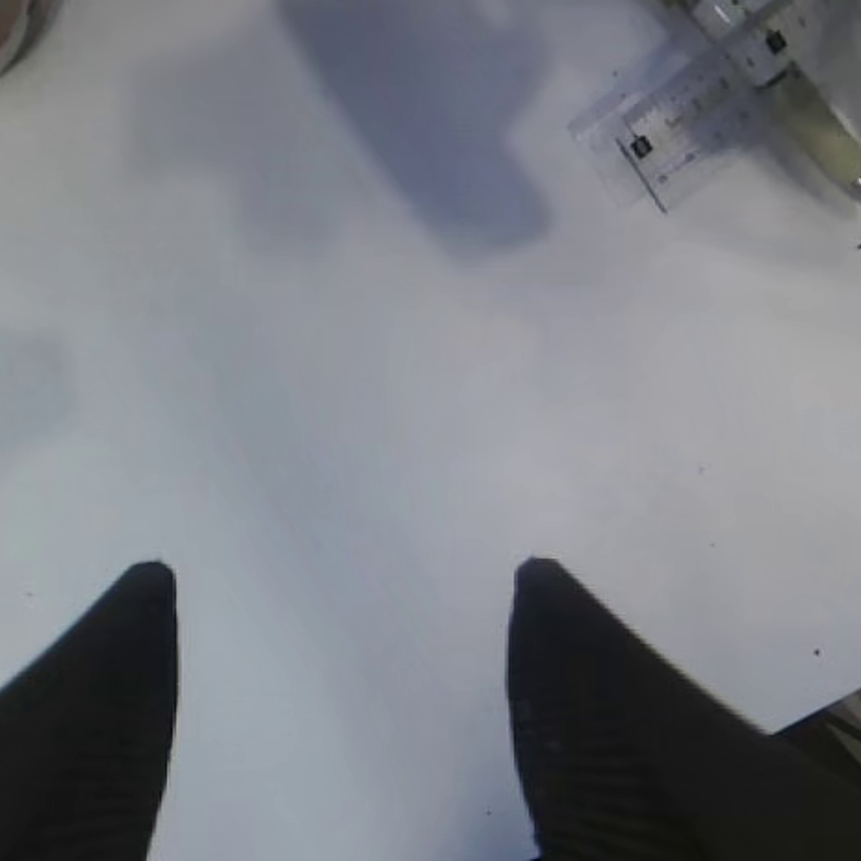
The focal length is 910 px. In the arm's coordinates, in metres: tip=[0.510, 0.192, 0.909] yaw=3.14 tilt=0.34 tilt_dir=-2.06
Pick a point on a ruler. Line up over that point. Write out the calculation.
Ruler: at (685, 114)
Going straight down, the gripper lands at: (259, 466)
Gap right in the image ~ 0.124 m
Gap up in the image ~ 0.101 m
Image right, in the arm's axes = (cos(yaw), sin(yaw)) = (cos(3.14), sin(3.14)) = (-1.000, 0.002)
Image up, in the arm's axes = (-sin(yaw), cos(yaw)) = (-0.002, -1.000)
Move = gap right * image right + gap up * image up = 0.124 * (-1.000, 0.002) + 0.101 * (-0.002, -1.000) = (-0.124, -0.101) m
Target = tip + move = (0.510, 0.192) + (-0.124, -0.101) = (0.386, 0.091) m
Distance to move = sqrt((-0.124)**2 + (-0.101)**2) = 0.160 m
Lined up before the move (within 0.02 m)? 0.160 >= 0.02, so no
